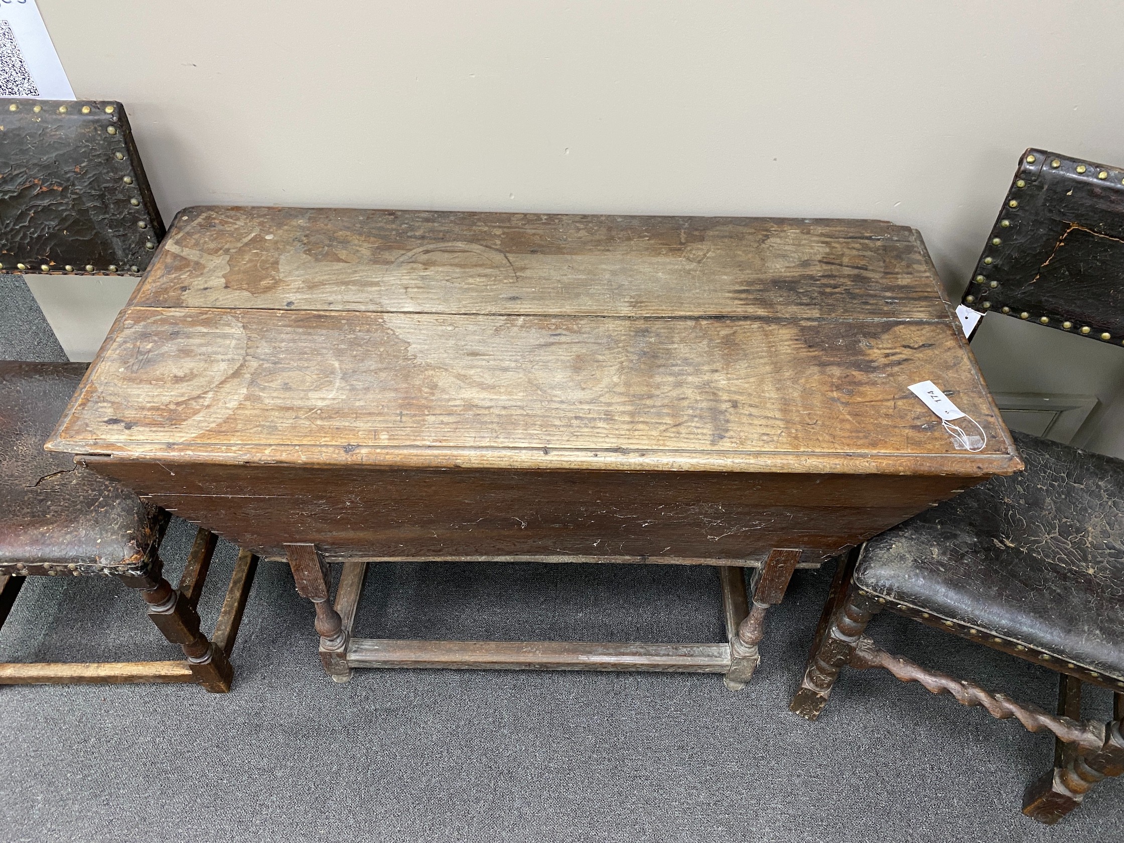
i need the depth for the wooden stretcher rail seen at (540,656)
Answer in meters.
1.752 meters.
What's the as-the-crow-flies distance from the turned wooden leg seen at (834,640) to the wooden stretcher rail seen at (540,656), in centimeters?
They're about 50.3 centimeters apart.
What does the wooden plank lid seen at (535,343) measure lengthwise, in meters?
Probably 1.241 meters.
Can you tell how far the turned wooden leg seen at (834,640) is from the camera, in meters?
It's 1.614 meters away.
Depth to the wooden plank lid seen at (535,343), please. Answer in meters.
Close to 1.452 meters.
